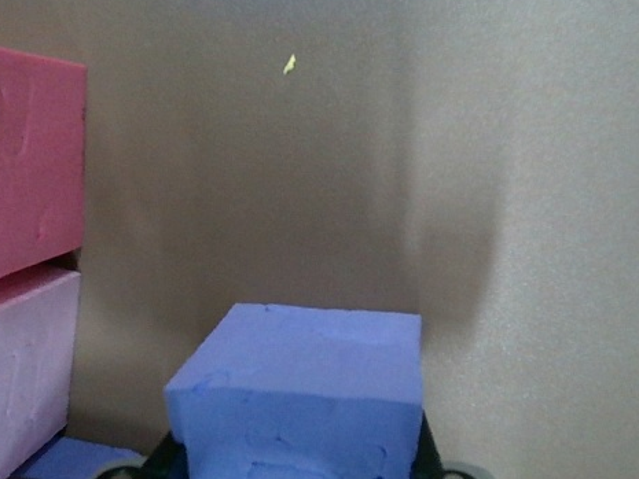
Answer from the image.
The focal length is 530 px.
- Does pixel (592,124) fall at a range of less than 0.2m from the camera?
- yes
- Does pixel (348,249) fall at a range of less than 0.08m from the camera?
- no
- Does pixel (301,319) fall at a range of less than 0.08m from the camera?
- no
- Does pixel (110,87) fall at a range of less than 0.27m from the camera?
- yes
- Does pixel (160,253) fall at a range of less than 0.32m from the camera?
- yes
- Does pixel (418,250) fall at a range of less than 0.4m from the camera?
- yes
